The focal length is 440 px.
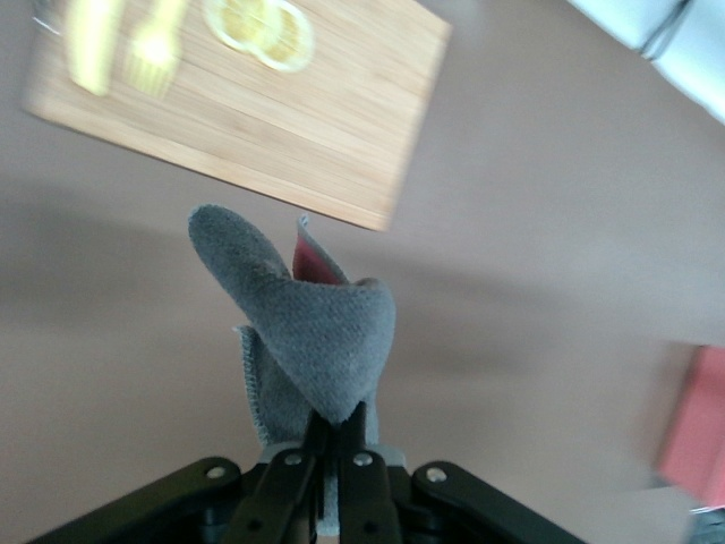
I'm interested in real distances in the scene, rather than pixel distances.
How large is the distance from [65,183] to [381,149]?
0.29 m

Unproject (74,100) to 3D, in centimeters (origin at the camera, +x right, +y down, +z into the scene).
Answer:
(-23.2, -14.0, 34.5)

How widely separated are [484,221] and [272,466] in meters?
0.50

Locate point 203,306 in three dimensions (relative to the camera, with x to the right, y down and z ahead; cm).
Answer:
(-16.1, 2.9, 43.4)

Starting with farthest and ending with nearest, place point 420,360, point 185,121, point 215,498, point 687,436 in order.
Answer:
point 687,436, point 420,360, point 185,121, point 215,498

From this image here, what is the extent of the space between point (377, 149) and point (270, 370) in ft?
1.18

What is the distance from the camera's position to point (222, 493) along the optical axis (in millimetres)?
107

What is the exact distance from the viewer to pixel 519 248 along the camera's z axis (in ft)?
1.99

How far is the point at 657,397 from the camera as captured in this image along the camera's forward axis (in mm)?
859

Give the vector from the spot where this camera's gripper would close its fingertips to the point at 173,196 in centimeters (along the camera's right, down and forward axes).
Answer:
(-16.6, -13.6, 23.6)

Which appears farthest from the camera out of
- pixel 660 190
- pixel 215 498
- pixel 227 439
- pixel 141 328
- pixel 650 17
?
pixel 660 190

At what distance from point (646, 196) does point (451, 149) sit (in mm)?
404

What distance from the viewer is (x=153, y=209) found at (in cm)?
39.5

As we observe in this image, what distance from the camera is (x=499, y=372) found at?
0.64 metres

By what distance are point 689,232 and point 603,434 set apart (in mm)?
399

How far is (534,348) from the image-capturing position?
0.66 meters

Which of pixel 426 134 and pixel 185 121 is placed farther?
pixel 426 134

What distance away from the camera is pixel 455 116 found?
0.52m

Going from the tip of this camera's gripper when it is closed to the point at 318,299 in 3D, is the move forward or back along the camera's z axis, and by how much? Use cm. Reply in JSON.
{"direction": "back", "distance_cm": 2.7}

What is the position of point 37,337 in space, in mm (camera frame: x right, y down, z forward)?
(-283, 52, 376)

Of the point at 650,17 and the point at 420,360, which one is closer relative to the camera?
the point at 420,360

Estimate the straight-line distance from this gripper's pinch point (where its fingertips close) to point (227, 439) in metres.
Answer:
0.36

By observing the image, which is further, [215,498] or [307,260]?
[307,260]

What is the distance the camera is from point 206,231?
154mm

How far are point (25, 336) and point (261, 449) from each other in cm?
25.6

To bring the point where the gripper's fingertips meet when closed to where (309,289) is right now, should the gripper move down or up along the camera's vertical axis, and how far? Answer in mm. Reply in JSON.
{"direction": "up", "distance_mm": 58}

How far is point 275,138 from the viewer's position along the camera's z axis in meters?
0.42
